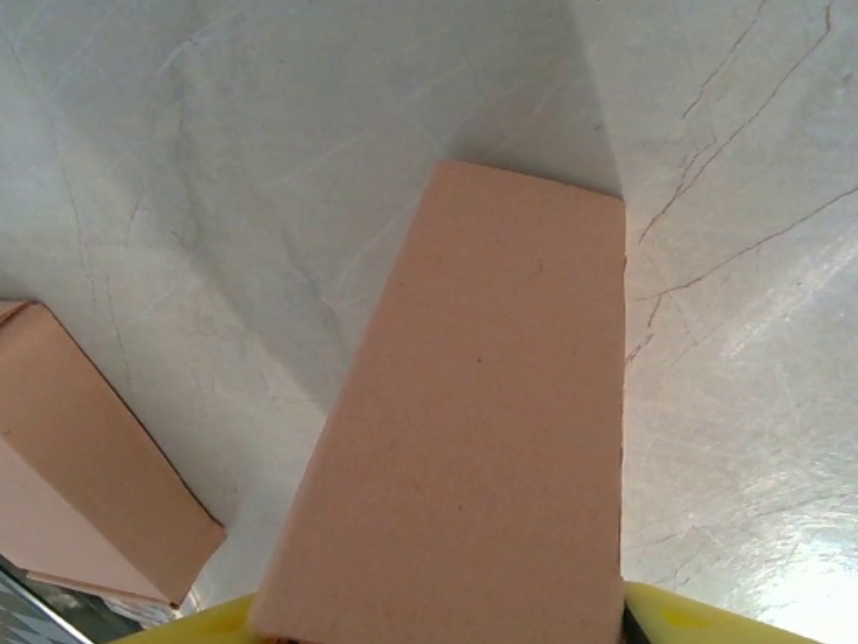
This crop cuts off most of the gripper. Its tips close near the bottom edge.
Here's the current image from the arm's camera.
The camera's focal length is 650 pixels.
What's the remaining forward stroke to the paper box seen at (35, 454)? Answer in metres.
The paper box seen at (35, 454) is 0.126 metres ahead.
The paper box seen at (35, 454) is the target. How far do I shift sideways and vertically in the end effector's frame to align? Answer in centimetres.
The in-plane displacement from the gripper axis to the paper box seen at (35, 454) amounts to 14.7 centimetres left and 5.5 centimetres down.
